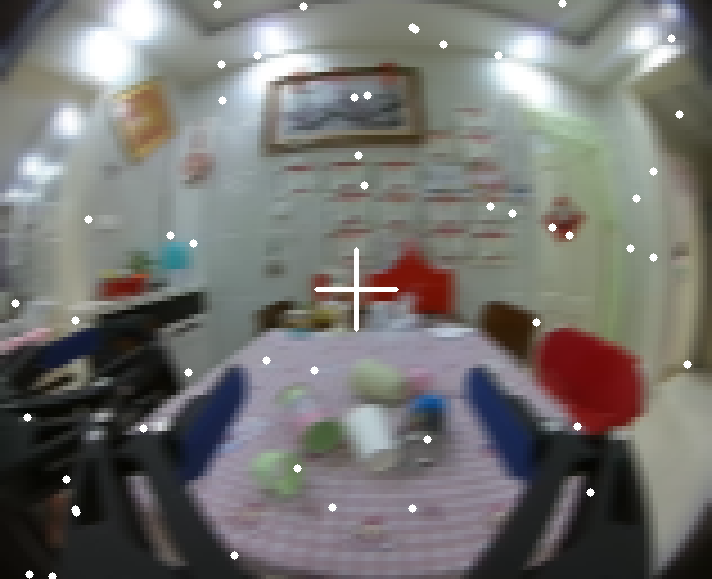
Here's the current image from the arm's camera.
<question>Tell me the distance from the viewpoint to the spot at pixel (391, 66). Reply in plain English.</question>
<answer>52.3 inches or so.</answer>
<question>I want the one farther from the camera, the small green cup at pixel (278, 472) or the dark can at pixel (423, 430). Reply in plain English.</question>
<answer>It would be the dark can.</answer>
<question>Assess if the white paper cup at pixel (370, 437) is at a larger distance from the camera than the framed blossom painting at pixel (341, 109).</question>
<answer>No</answer>
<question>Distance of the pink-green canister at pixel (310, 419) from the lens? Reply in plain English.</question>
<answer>About 14.2 inches from the camera.</answer>
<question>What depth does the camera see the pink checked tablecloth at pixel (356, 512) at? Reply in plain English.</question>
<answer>The depth is 9.7 inches.</answer>
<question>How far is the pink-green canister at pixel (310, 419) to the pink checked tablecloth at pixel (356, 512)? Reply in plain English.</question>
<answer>Approximately 6.0 inches.</answer>
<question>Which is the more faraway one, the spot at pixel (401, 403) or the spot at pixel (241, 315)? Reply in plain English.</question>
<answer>The spot at pixel (241, 315) is farther.</answer>
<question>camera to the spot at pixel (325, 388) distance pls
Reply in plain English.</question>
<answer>23.5 inches from the camera.</answer>
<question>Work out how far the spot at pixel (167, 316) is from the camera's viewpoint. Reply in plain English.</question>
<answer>It's roughly 48.9 inches from the lens.</answer>
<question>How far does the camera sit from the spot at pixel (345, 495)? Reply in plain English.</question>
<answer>10.9 inches or so.</answer>
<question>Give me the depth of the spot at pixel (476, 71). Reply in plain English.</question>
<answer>Around 50.5 inches.</answer>
